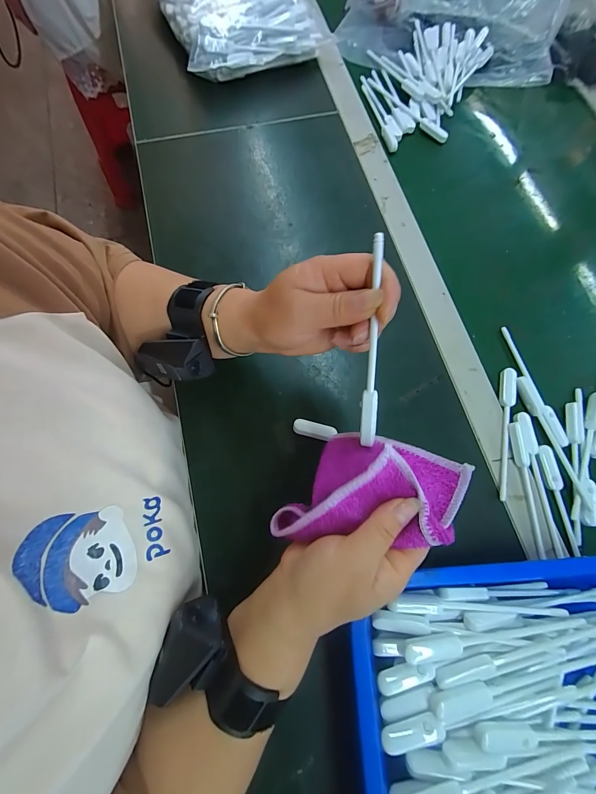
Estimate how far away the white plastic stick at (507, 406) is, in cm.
33.4
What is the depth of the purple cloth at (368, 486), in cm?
23.7
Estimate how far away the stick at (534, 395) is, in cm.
35.3
